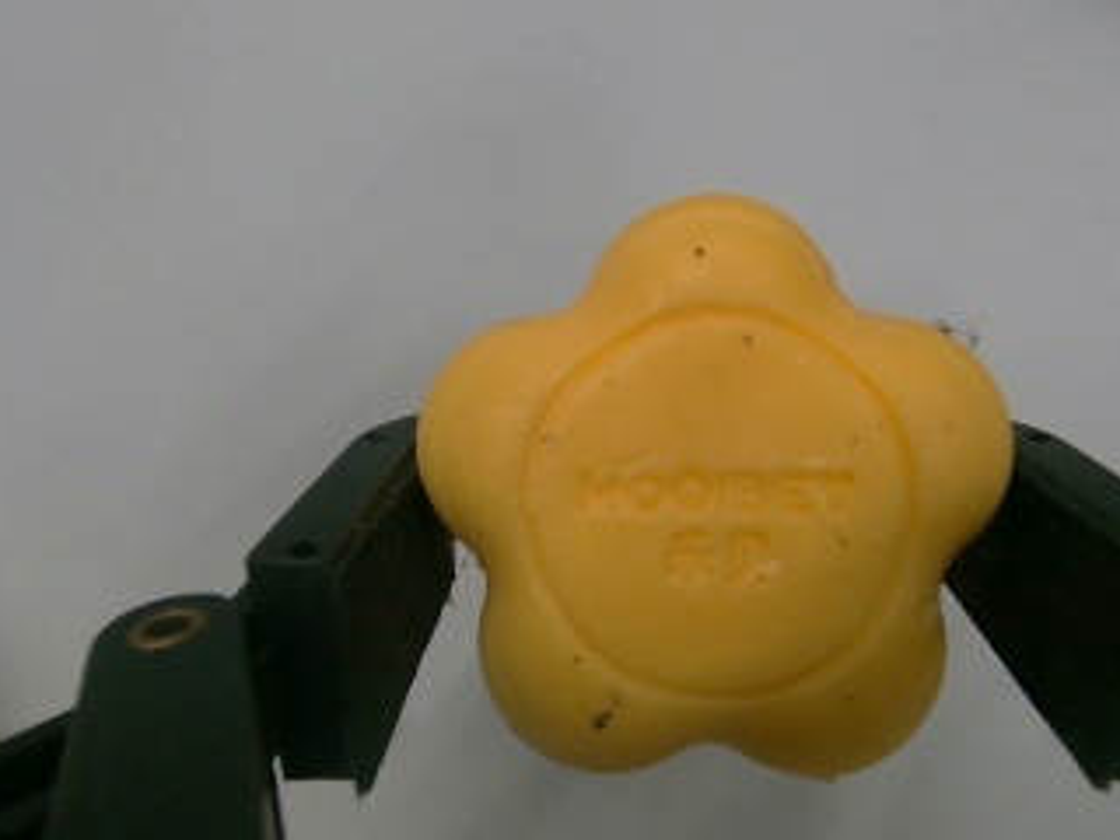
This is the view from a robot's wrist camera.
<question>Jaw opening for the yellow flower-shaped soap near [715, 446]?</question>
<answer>Close to 56 mm.</answer>
